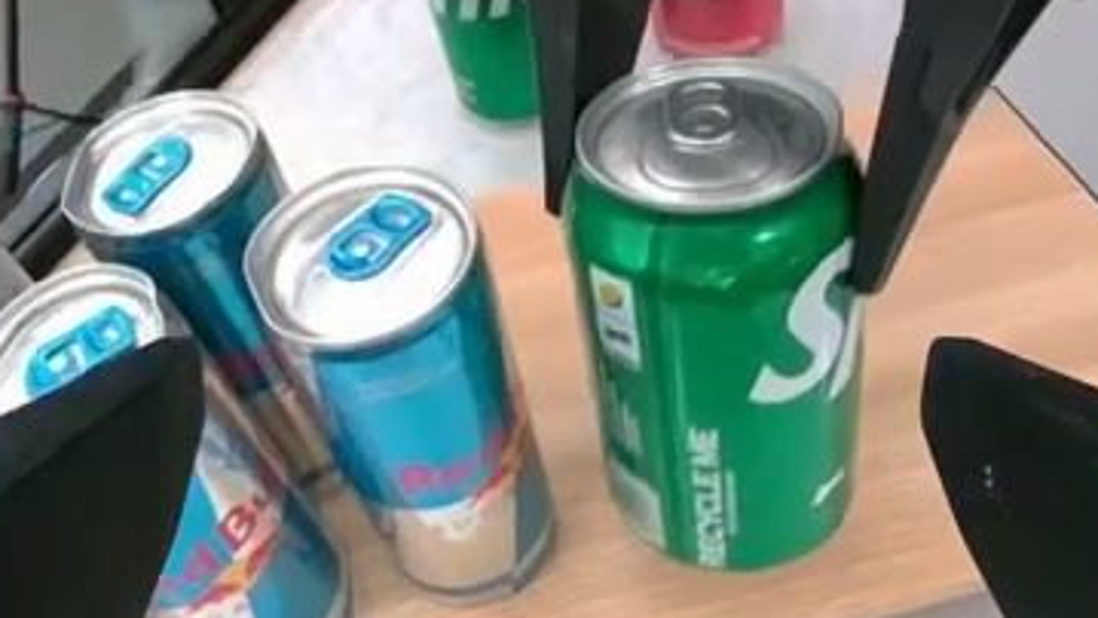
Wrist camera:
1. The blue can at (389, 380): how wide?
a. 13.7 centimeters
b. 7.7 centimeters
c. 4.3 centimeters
c. 4.3 centimeters
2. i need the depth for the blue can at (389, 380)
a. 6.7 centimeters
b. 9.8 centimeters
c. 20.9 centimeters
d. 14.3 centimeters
c. 20.9 centimeters
